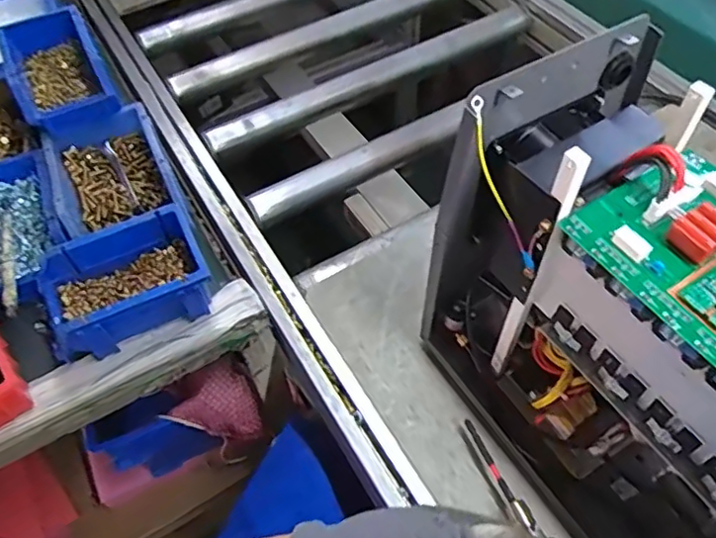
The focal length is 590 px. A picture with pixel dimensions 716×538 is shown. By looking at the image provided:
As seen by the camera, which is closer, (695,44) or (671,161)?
(671,161)

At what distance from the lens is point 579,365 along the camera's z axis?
0.457 meters

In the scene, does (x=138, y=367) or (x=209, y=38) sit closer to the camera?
(x=138, y=367)

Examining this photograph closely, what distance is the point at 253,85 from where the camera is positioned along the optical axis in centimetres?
130.2

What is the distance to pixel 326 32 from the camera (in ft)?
3.253

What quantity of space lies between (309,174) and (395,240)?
0.160 metres

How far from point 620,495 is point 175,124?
28.61 inches

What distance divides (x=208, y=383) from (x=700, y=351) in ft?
1.785

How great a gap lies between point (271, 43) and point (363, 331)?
1.852ft

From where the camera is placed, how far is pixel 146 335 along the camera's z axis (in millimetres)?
609

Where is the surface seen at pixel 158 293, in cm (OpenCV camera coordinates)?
(-18.8, 2.3, 55.9)

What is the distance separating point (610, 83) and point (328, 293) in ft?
1.150

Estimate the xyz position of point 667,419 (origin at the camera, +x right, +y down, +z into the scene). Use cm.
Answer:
(21.3, 10.4, 40.7)

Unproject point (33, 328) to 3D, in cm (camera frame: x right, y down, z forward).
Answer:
(-33.8, 6.2, 61.5)

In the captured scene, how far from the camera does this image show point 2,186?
2.217ft

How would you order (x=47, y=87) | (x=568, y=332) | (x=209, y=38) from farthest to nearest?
(x=209, y=38), (x=47, y=87), (x=568, y=332)

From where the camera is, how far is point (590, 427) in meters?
0.526

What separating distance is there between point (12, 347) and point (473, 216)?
486 millimetres

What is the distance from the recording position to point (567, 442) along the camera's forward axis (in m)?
0.521

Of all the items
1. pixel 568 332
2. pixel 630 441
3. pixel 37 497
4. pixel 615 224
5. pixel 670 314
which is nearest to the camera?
pixel 670 314

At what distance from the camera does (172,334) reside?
60.7cm

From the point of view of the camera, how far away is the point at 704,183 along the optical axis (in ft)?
1.332

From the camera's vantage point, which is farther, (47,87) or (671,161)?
(47,87)
